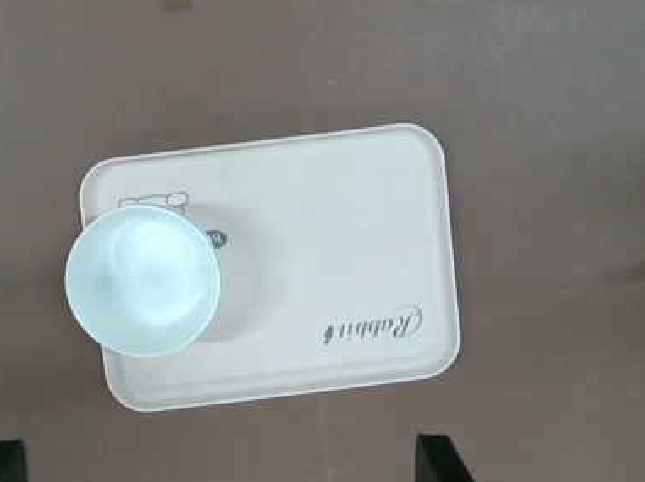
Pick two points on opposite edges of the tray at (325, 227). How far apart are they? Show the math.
Physical size: about 21.9 cm
Edge pixels: (257, 143), (287, 394)
Apparent size = sqrt((287 - 257)^2 + (394 - 143)^2) = 253 px
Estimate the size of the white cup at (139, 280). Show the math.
Physical size: about 11.8 cm
Edge pixels: (65, 280), (219, 280)
Apparent size = 219 - 65 = 154 px
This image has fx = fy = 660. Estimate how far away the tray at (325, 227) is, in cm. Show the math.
Distance = focal length * physical size / apparent size = 660 * 21.9 / 253 = 57.1 cm
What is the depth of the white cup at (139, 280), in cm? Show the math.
Distance = focal length * physical size / apparent size = 660 * 11.8 / 154 = 50.6 cm
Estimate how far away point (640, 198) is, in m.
0.559
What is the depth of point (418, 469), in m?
0.143
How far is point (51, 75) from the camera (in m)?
0.541
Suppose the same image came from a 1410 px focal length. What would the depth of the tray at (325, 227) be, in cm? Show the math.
Distance = focal length * physical size / apparent size = 1410 * 21.9 / 253 = 122.1 cm
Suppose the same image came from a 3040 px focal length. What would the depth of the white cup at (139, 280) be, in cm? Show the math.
Distance = focal length * physical size / apparent size = 3040 * 11.8 / 154 = 232.9 cm
